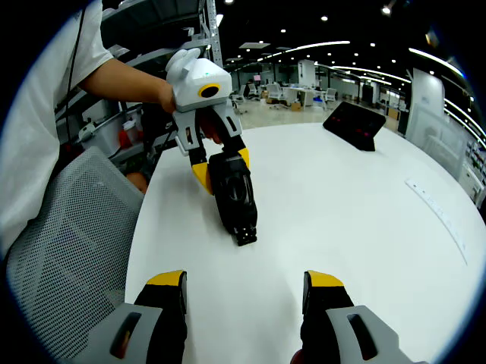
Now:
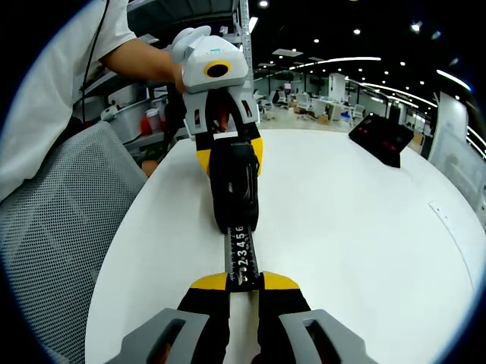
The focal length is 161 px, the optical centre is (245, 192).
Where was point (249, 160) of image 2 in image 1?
[244, 171]
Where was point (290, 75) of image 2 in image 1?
[258, 66]
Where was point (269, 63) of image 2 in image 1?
[236, 57]
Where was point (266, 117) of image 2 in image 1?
[238, 112]
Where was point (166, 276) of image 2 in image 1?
[190, 279]
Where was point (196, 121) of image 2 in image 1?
[188, 138]
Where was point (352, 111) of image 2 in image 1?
[324, 95]
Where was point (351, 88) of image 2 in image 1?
[321, 72]
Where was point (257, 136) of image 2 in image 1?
[243, 146]
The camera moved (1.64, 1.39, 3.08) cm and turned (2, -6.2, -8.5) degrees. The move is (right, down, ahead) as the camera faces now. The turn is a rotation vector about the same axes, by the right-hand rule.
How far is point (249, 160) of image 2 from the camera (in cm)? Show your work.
Same point in image 1: (244, 171)
Lens distortion: small
Corrected for the turn = (244, 171) rotated by (-2, 6.2, 8.5) degrees = (264, 178)
Parallax in y = 178 − 160 = 18 px
Pixels from centre = 178 − 192 = -14 px
Depth = (focal length × move down − pixels from centre × move ahead) / parallax = (161 × 1.39 − (-14) × 3.08) / 18 = (223.79 − (-43.12)) / 18 = 266.91 / 18 = 14.8 cm
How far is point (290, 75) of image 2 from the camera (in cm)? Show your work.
Same point in image 1: (258, 66)
Lens distortion: too large to triangulate
Estimated depth ≈ 440.9 cm
